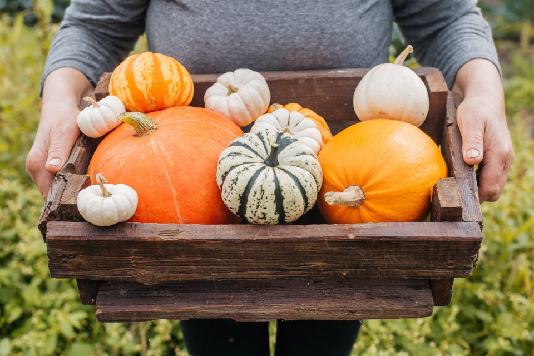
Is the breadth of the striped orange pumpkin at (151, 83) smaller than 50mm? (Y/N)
N

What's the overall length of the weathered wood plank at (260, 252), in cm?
47.1cm or so.

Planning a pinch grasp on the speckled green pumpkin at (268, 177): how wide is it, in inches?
4.6in wide.

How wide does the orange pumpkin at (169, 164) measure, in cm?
Around 18.8cm across.

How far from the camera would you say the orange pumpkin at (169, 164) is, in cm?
That's 87.9cm.

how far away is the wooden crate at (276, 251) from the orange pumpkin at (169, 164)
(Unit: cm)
Roughly 17.0cm.

